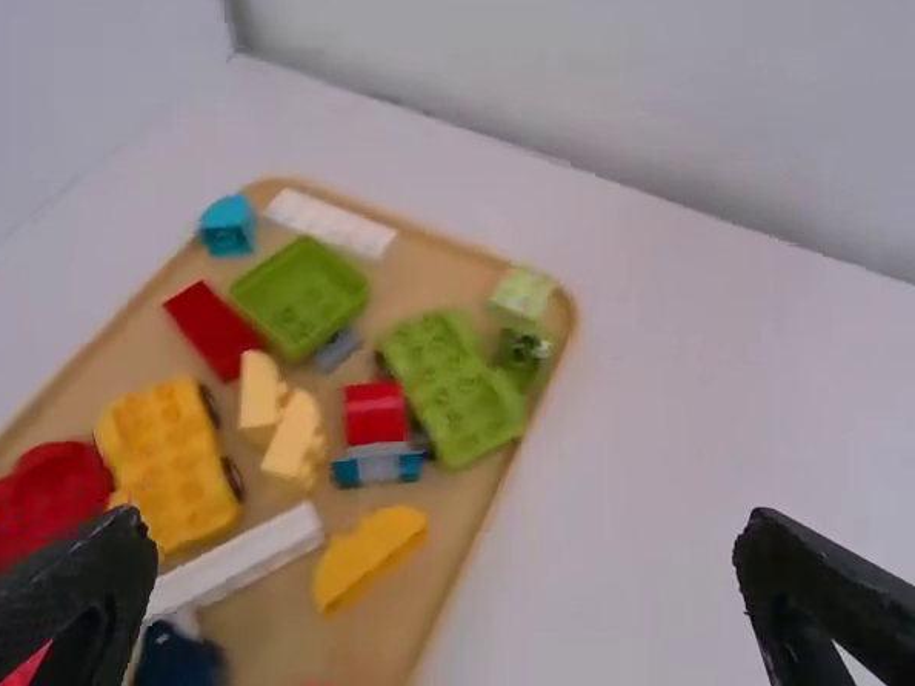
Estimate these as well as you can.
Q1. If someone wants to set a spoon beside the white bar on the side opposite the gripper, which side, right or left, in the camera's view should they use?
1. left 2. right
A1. 1

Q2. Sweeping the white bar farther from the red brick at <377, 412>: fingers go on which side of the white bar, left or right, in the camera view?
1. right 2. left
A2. 1

